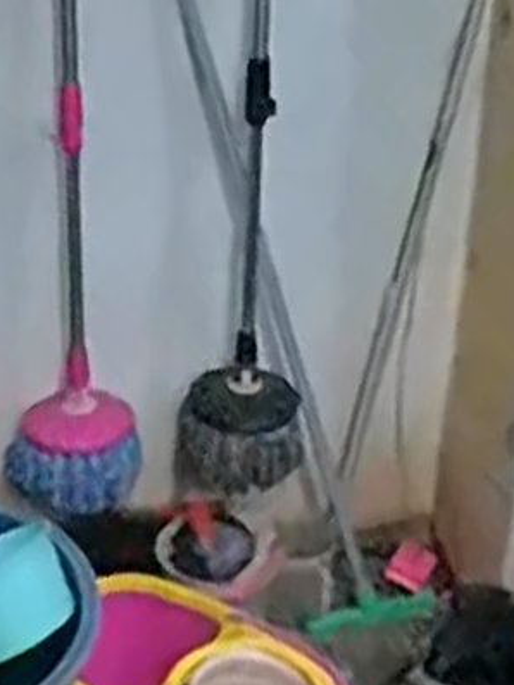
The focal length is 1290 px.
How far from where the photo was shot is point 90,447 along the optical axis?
1884mm

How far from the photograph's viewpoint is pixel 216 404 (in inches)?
78.89

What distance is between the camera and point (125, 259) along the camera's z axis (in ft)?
6.432

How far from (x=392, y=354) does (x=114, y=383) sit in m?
0.449

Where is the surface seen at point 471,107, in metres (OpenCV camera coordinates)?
(0.329, -0.359, 1.952)

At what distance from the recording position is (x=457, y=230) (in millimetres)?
2039

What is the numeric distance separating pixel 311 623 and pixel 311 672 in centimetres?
29.1

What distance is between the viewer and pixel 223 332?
1.976m

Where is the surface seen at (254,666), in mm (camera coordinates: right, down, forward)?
(-3, 432, 1787)

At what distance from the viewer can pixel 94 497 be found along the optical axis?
193.0 cm

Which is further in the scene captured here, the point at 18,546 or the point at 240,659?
the point at 240,659

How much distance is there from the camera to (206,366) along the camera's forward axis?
2.001m

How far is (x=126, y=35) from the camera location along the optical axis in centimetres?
175.4

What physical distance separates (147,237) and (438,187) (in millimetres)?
459

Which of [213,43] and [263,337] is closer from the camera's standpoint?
[213,43]

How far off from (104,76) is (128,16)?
0.100 metres

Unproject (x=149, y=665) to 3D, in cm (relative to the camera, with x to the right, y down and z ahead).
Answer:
(-14.3, 42.6, 177.4)

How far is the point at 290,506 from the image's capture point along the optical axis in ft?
6.654

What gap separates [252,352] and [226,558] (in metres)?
0.324

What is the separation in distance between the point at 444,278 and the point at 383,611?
0.528 meters
